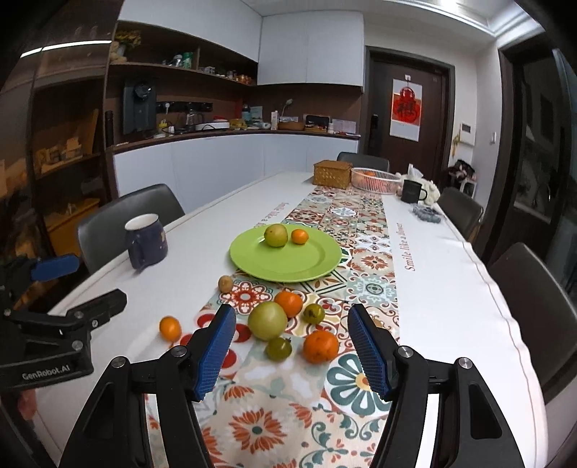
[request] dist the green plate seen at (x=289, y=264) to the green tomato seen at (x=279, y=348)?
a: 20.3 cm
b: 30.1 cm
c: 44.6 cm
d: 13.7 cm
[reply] a
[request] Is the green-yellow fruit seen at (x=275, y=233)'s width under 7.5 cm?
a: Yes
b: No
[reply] a
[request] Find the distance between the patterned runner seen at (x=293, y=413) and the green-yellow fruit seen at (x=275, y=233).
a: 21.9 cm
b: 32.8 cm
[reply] b
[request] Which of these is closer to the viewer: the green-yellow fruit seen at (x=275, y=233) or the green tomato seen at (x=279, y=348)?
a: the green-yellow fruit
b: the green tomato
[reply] b
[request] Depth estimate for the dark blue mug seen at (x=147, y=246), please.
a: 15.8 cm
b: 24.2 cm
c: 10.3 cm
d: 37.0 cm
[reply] d
